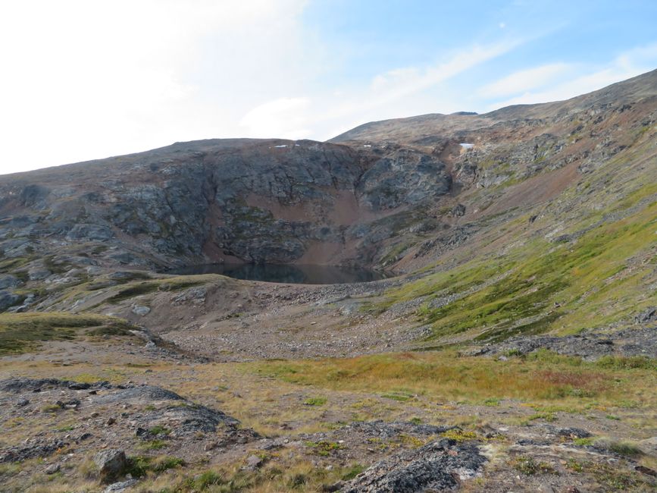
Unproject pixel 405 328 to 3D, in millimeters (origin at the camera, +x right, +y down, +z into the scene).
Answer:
(12139, 12921, 61531)

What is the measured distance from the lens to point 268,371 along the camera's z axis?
36719 mm

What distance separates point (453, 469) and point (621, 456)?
205 inches

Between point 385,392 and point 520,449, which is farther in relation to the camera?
point 385,392

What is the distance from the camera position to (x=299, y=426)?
56.2ft

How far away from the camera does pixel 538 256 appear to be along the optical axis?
65.6m

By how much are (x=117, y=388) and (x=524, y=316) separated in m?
42.7

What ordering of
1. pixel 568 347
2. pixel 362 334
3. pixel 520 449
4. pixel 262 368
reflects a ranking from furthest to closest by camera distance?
pixel 362 334, pixel 262 368, pixel 568 347, pixel 520 449

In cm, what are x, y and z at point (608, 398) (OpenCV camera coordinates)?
(1541, 837, 2138)

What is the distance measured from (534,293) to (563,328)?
1471 cm

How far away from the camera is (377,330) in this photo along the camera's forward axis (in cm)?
6444

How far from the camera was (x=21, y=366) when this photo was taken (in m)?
33.2

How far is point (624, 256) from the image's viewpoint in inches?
1805

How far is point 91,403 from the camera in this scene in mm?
19469

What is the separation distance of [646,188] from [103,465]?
296ft

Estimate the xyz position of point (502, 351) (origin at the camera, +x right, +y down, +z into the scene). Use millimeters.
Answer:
(14957, 9046, 33438)

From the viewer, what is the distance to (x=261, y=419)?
18688 mm

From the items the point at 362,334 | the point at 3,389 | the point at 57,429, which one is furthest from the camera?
the point at 362,334

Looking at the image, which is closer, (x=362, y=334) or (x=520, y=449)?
(x=520, y=449)

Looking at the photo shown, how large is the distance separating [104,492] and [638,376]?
2814cm

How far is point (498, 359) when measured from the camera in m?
32.0

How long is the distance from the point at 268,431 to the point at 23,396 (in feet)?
48.8

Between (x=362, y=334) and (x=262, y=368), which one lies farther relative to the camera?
(x=362, y=334)
